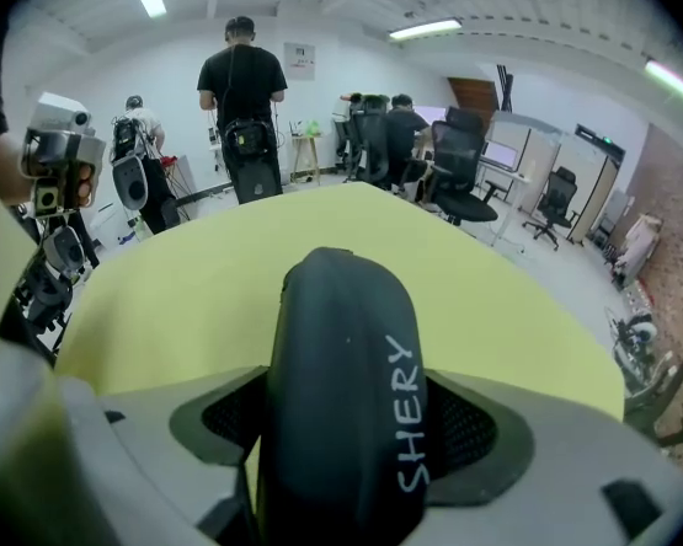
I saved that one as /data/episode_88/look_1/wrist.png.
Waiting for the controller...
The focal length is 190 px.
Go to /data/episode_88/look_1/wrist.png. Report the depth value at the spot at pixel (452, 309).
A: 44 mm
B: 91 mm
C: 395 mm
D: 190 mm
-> D
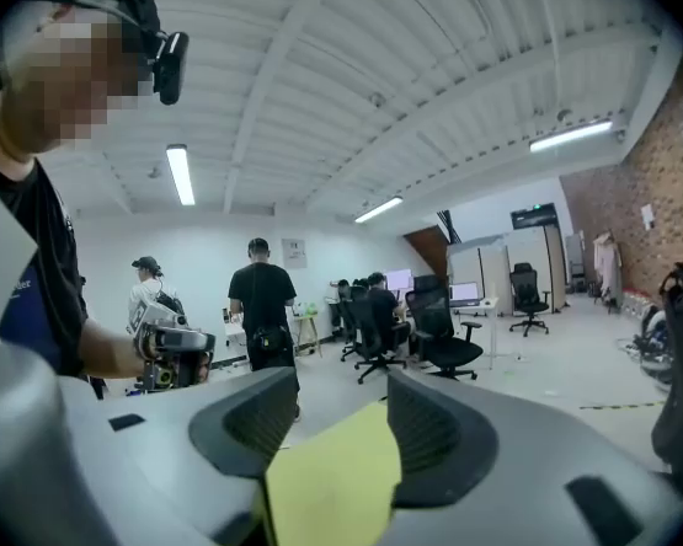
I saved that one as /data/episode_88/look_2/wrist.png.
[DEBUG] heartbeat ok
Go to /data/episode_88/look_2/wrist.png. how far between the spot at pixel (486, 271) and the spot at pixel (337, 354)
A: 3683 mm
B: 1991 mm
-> A
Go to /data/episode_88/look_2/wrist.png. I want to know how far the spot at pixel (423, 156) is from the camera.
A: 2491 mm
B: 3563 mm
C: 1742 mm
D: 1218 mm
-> A
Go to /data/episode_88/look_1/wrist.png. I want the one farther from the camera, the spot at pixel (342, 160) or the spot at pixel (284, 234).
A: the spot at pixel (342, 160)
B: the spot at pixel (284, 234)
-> A
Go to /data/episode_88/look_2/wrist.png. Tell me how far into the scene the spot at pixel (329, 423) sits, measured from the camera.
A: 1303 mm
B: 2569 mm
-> A
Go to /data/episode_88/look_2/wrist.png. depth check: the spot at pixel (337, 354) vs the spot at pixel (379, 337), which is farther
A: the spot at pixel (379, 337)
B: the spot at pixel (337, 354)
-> B
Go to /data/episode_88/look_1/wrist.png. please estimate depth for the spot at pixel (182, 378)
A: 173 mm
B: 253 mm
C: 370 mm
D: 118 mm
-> D
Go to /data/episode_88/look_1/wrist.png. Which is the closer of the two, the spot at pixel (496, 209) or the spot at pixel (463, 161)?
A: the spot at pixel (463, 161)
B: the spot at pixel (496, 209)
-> A
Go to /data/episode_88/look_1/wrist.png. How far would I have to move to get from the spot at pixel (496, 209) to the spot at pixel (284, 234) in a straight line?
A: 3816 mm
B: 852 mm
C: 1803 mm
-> A
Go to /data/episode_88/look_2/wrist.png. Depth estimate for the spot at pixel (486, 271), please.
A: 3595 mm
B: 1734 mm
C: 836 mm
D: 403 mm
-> A
